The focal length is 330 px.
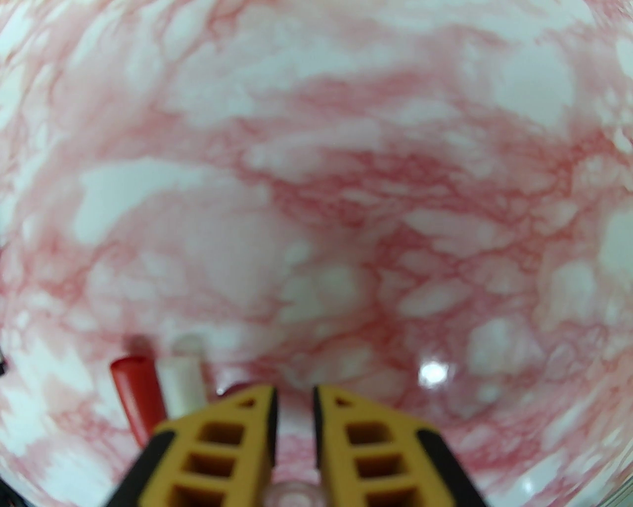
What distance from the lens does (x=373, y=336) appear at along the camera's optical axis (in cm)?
9.9

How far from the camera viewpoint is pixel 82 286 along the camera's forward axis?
11.6 cm

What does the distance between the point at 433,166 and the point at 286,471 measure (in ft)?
0.41

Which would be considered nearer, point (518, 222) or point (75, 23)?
point (518, 222)

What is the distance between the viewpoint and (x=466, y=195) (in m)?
0.09

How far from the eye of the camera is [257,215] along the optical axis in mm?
102

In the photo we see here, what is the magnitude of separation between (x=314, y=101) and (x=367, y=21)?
3.8 cm

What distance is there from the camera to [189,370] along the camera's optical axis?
0.10m

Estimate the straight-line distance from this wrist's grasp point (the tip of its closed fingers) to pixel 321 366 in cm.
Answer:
1.5

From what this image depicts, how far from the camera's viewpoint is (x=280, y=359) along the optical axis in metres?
0.10

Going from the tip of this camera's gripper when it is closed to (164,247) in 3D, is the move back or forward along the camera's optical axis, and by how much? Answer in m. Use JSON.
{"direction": "forward", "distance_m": 0.018}

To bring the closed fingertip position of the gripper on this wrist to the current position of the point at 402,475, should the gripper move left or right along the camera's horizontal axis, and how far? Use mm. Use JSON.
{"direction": "right", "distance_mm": 17}

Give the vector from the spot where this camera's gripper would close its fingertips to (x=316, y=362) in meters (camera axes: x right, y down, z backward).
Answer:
(0.004, -0.009, -0.012)

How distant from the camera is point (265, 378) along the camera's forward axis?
10.5 cm

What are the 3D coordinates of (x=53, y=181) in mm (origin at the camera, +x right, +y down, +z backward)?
(-111, -26, -117)

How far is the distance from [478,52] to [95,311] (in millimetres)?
179

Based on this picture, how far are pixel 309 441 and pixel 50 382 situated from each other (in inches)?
5.57

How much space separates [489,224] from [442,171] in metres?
0.02

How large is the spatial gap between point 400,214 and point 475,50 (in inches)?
2.66

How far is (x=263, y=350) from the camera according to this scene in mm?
104

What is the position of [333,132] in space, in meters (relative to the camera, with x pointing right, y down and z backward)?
(0.011, -0.032, -0.098)

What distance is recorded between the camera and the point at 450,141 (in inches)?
3.62

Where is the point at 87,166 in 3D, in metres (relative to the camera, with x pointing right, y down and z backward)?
(-0.086, -0.030, -0.113)
